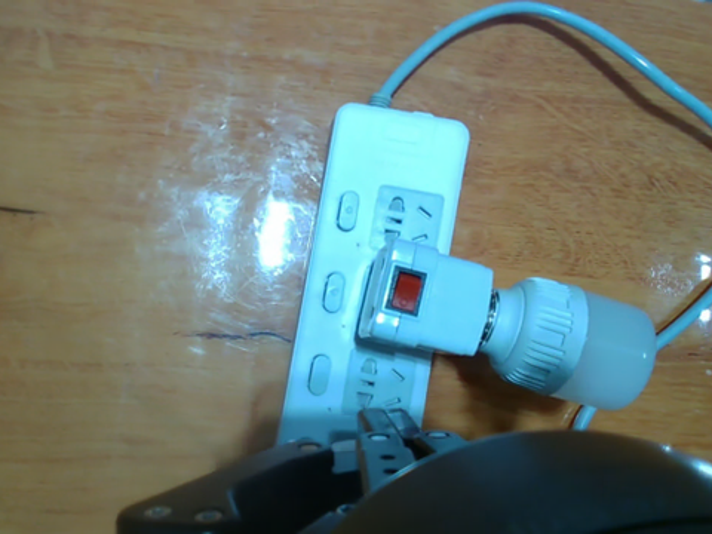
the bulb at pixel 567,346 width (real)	4.6 centimetres
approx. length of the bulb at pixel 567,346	6.8 centimetres
